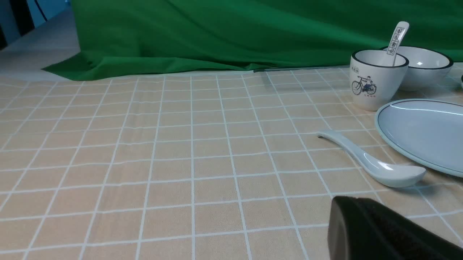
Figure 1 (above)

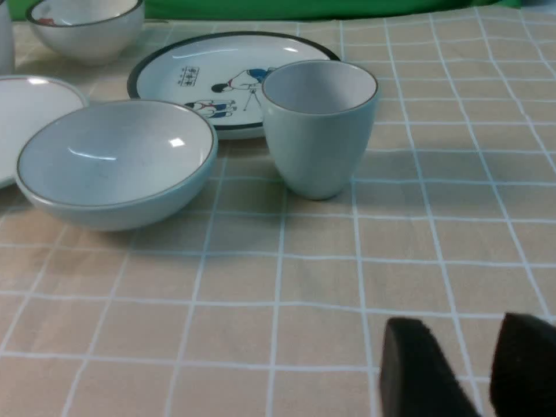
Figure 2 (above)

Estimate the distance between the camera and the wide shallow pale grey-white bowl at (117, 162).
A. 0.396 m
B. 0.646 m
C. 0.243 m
A. 0.396 m
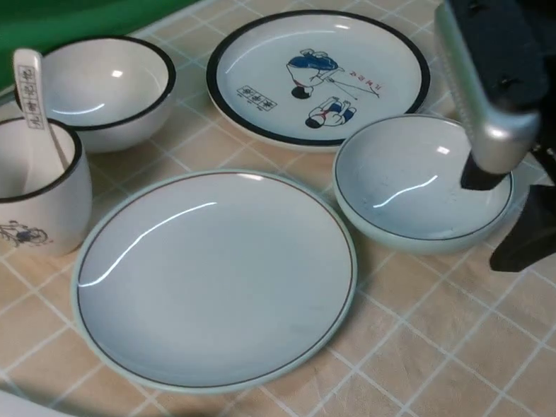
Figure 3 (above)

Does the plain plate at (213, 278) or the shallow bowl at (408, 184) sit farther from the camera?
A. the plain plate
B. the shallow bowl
B. the shallow bowl
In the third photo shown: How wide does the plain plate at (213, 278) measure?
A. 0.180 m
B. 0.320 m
A. 0.180 m
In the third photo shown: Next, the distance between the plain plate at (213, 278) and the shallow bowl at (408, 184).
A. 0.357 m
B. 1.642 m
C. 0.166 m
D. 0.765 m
C. 0.166 m
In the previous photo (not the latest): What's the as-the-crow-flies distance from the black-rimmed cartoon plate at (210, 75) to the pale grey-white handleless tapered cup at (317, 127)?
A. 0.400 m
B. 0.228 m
B. 0.228 m
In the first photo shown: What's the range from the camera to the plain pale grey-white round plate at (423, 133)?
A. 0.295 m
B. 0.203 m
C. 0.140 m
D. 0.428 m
D. 0.428 m
